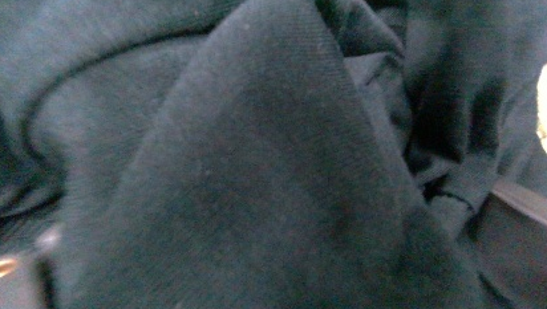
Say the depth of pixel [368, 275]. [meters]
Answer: 0.063 meters.
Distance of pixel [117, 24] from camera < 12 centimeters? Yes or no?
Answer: Yes.
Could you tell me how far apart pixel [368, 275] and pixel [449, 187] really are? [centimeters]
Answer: 3.8 centimeters.
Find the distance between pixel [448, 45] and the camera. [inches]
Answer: 3.0 inches.
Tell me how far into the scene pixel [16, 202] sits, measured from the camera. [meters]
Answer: 0.082 meters.
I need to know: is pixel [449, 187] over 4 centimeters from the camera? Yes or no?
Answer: Yes.
